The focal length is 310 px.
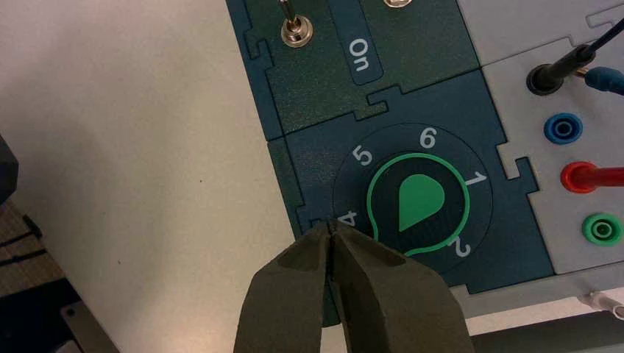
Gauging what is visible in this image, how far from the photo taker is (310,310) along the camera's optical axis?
0.231 ft

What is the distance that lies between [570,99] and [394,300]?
12.9 centimetres

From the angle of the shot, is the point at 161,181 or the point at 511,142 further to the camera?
the point at 161,181

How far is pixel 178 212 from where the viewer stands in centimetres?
26.8

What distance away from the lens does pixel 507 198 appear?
140mm

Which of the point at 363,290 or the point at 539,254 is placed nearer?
the point at 363,290

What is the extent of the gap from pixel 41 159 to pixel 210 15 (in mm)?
215

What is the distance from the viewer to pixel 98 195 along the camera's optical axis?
286 millimetres

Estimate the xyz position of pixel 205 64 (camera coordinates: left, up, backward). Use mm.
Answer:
(90, 95, -267)

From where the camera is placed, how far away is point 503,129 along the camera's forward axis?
141 millimetres

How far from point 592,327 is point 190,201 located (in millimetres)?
266

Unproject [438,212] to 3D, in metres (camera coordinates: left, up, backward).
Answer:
(-0.052, -0.016, -0.127)

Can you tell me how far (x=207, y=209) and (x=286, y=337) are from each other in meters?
0.21

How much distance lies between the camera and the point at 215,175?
262 millimetres

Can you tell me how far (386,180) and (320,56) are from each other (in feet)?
0.24

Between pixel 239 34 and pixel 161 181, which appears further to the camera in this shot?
pixel 161 181

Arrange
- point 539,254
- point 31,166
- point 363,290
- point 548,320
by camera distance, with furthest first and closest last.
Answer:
point 31,166 → point 548,320 → point 539,254 → point 363,290

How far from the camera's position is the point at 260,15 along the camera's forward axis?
16.6 centimetres

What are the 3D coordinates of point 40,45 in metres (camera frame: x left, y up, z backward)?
(0.264, 0.127, -0.304)

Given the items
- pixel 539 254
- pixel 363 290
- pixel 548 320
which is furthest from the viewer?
pixel 548 320

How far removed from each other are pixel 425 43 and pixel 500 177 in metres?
0.07

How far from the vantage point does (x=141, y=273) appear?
274 mm

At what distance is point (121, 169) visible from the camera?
28.1 cm
